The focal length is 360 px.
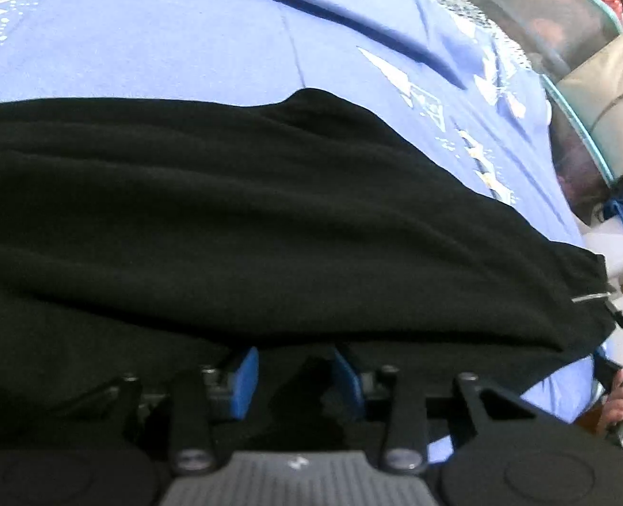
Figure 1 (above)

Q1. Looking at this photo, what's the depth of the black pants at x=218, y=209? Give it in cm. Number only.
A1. 15.6

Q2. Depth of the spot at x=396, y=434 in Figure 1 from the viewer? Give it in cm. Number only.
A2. 6.6

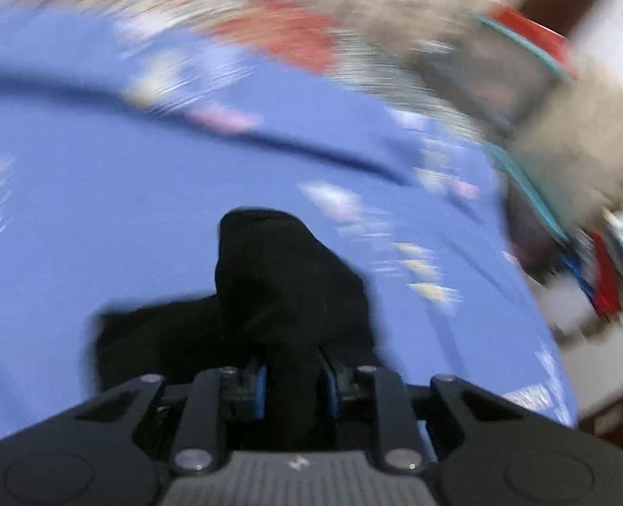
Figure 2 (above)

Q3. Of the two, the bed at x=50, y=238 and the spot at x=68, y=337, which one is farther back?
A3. bed at x=50, y=238

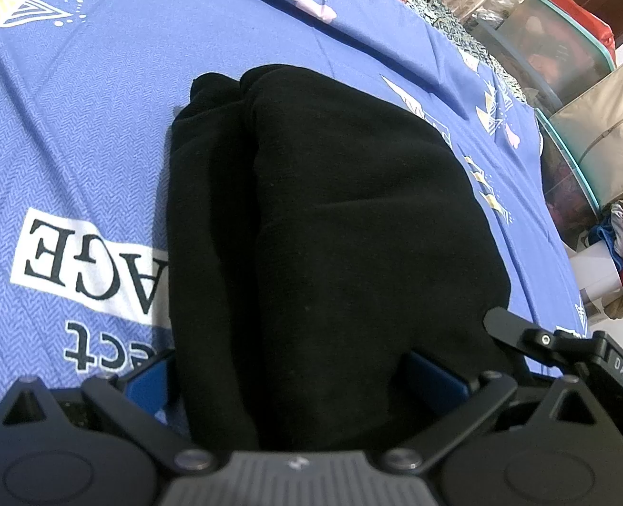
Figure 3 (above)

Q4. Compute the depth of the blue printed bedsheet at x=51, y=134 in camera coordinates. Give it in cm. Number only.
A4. 13.1

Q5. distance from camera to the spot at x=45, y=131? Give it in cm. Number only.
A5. 12.8

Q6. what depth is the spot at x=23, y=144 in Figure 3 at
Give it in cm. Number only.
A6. 11.9

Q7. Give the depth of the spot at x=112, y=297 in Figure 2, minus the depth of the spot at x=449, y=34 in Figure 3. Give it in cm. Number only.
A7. -38.1

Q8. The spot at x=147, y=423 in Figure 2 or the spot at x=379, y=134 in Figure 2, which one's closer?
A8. spot at x=147, y=423 in Figure 2

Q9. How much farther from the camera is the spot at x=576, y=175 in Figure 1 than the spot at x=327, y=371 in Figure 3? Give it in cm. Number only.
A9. 55.5

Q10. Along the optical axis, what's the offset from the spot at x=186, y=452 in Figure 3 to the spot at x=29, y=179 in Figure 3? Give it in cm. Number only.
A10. 5.7

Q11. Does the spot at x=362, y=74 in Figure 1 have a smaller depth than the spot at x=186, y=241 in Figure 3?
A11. Nope

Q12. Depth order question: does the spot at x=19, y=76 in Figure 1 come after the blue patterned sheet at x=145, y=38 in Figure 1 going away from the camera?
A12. Nope

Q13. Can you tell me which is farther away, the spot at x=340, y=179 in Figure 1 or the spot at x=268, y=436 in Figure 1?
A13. spot at x=340, y=179 in Figure 1

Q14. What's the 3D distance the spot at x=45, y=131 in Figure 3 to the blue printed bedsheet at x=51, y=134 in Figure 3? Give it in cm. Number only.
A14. 0.4

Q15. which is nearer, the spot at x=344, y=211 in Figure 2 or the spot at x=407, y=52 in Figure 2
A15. spot at x=344, y=211 in Figure 2

